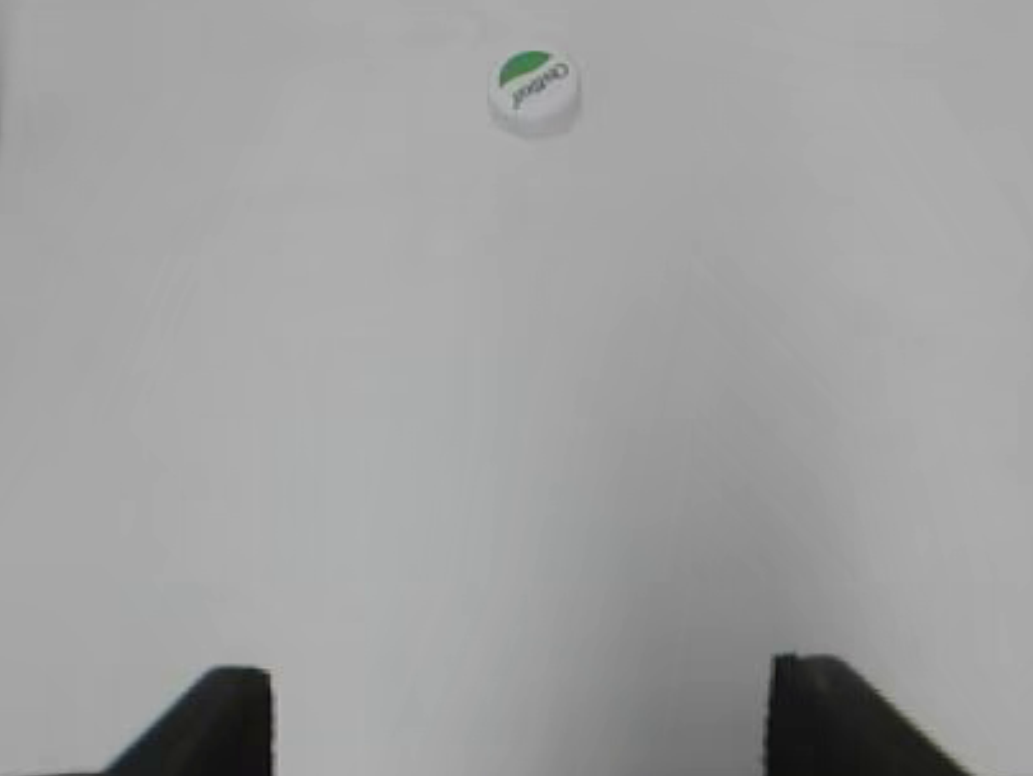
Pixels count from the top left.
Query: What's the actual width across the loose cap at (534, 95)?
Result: 3.1 centimetres or so.
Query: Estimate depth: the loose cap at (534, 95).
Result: Its depth is about 42.4 centimetres.
